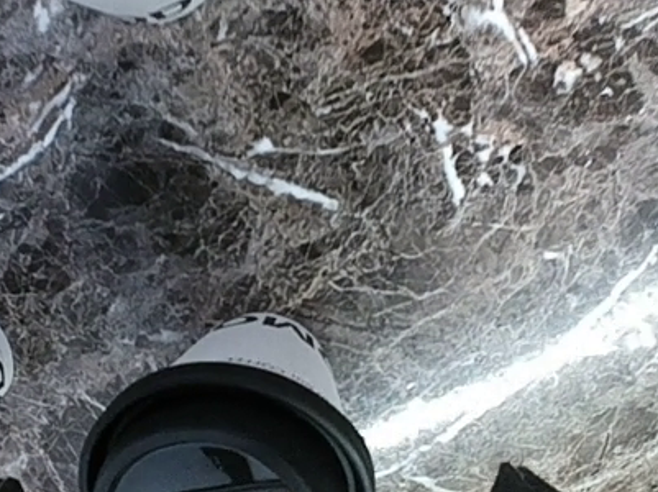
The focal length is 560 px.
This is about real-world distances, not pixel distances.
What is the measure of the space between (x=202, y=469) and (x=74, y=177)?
0.166 meters

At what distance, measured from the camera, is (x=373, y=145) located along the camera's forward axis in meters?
0.243

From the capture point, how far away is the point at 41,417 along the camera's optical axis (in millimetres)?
264

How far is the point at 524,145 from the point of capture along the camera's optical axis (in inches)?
9.57

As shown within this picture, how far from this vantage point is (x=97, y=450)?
0.476 feet

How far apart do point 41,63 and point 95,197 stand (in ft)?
0.236

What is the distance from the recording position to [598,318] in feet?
0.841

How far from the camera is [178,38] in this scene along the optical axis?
234mm

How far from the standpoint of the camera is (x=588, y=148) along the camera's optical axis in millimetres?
243

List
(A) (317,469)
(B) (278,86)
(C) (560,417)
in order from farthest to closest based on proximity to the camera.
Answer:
(C) (560,417)
(B) (278,86)
(A) (317,469)

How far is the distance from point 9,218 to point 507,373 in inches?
10.06

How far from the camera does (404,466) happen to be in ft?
0.877

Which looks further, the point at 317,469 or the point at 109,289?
the point at 109,289

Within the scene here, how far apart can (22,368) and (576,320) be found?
28.1 centimetres

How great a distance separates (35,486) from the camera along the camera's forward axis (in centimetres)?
27.1

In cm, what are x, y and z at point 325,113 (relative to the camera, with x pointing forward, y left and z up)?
(24.1, 0.1, 5.7)

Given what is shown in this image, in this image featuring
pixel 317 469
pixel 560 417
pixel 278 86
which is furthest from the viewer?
pixel 560 417

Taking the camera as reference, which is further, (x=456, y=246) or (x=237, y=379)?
(x=456, y=246)

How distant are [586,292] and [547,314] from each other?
2.3cm

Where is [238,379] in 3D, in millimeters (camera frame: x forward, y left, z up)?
(143, 23, -35)

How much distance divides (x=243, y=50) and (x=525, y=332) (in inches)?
7.23

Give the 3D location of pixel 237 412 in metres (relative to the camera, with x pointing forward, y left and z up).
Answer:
(0.138, 0.023, -0.043)
